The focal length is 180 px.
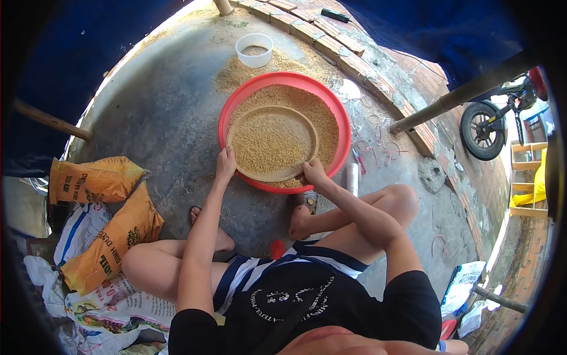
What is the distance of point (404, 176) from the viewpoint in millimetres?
740

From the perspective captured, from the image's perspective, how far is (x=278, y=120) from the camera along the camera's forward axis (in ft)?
1.885

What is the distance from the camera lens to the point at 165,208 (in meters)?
0.663

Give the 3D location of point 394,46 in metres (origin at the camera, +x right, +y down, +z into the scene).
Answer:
(0.344, -0.398, 0.367)

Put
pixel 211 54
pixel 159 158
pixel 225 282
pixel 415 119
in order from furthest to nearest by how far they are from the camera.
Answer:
pixel 211 54 → pixel 159 158 → pixel 415 119 → pixel 225 282

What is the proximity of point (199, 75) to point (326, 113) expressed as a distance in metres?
0.665

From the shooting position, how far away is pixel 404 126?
658mm

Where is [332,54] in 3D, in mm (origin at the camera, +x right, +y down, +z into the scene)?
(263, -627, 754)

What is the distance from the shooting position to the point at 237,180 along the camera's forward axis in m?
0.705

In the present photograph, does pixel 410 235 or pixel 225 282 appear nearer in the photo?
pixel 225 282

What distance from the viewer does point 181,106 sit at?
73.1cm

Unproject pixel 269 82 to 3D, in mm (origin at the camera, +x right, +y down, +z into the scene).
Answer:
(-50, -383, 664)

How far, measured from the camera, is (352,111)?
77.0 cm

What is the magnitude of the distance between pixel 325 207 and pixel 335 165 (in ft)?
0.638

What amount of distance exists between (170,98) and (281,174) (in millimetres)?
732

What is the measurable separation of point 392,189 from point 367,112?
530 millimetres

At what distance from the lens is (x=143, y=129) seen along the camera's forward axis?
71.1 centimetres

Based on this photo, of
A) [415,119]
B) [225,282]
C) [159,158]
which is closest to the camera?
[225,282]

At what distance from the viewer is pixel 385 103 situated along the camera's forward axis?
0.757 meters

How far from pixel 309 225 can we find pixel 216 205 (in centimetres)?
30.6

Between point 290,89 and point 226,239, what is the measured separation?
0.634 meters

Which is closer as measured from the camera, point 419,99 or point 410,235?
point 410,235

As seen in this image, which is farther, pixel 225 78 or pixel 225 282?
pixel 225 78
